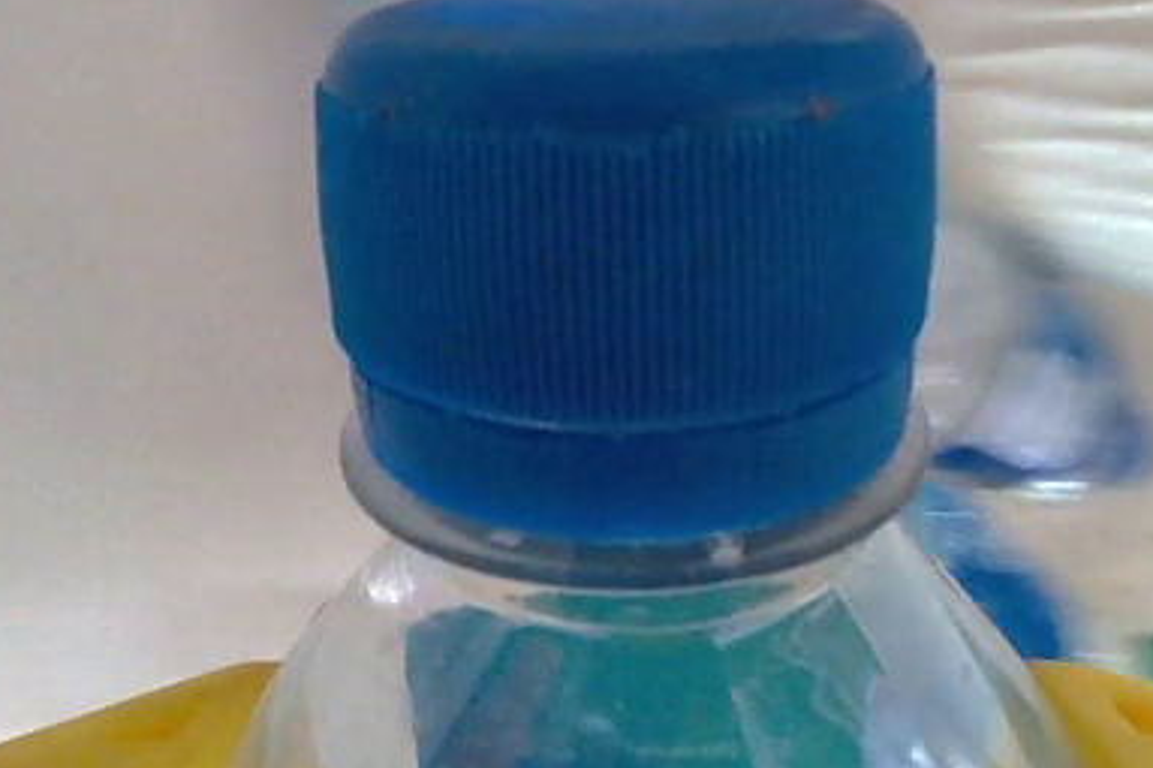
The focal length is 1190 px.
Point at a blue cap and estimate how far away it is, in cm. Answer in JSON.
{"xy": [630, 206], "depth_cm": 6.6}
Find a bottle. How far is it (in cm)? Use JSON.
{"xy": [651, 727], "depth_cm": 7.5}
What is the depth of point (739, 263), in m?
0.068
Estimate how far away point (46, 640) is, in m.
0.196
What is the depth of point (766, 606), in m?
0.078
